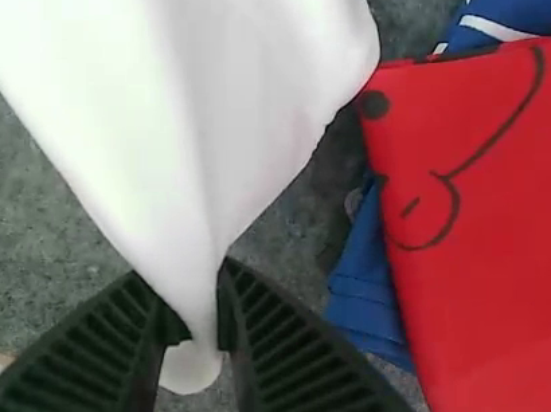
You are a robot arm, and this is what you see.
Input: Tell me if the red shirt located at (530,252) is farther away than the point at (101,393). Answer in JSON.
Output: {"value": true}
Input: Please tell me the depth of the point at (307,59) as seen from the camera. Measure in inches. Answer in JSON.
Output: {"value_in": 6.1}
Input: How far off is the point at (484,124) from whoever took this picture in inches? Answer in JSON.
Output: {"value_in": 7.2}
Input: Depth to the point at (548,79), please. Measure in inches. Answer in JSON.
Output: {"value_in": 7.0}
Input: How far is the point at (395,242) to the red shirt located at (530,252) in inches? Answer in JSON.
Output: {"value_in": 1.8}
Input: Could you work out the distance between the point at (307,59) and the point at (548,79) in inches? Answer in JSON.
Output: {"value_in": 2.9}
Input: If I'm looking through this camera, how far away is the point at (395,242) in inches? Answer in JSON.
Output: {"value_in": 7.5}
